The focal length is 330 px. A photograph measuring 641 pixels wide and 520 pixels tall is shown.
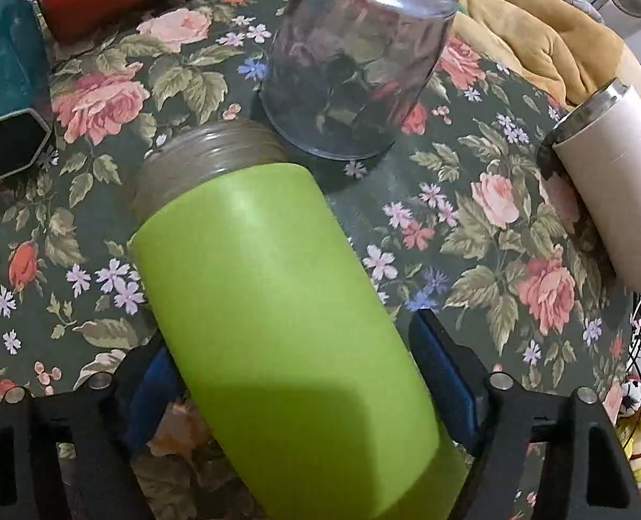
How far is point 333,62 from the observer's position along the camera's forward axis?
0.314 ft

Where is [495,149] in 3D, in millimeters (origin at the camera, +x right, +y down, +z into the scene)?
(106, -63, 170)

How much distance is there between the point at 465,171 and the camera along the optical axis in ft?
0.525

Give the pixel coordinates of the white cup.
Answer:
(623,199)

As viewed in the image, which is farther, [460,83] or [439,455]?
[460,83]

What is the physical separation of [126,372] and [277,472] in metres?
0.047

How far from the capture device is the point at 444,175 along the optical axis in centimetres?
15.6

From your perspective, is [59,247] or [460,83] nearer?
[59,247]

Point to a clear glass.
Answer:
(355, 59)

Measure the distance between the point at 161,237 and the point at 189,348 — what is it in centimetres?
2.8

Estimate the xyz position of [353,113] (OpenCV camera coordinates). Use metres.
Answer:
(0.013, -0.055, 0.117)

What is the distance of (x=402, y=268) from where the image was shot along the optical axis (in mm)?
141

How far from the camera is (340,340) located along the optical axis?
0.074 meters

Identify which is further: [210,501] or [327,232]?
[210,501]

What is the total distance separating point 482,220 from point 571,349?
108mm

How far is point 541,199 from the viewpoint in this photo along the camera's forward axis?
0.564ft

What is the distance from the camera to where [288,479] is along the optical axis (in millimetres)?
69

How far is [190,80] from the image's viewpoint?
138 mm

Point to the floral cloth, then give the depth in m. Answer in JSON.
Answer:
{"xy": [462, 225], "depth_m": 0.153}

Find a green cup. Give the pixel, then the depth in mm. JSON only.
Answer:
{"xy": [290, 343], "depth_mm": 71}

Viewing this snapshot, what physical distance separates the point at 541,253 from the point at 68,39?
309 millimetres
